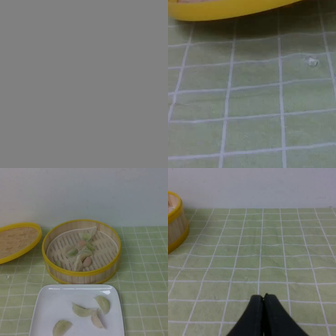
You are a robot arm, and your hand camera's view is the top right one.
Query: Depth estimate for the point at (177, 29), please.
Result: Roughly 469 millimetres from the viewpoint.
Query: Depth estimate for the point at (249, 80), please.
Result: Roughly 383 millimetres from the viewpoint.
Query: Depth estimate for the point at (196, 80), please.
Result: Roughly 392 millimetres from the viewpoint.
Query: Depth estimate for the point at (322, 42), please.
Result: Roughly 415 millimetres from the viewpoint.
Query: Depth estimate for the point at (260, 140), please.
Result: Roughly 320 millimetres from the viewpoint.
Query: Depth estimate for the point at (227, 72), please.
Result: Roughly 396 millimetres from the viewpoint.
